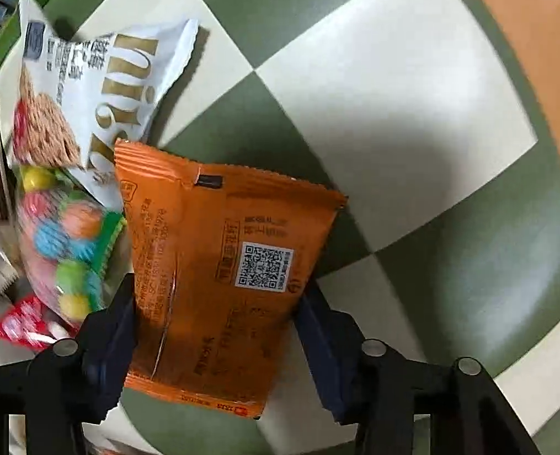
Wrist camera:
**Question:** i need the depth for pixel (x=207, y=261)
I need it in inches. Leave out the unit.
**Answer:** 3.7

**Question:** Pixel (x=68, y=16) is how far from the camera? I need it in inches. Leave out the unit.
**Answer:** 4.5

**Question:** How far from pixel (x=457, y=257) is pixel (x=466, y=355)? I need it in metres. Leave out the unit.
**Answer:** 0.038

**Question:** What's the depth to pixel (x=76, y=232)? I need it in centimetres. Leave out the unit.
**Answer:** 11.9

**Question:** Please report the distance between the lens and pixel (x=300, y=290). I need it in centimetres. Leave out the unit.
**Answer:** 10.2

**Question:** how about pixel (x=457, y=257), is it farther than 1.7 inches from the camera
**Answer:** yep

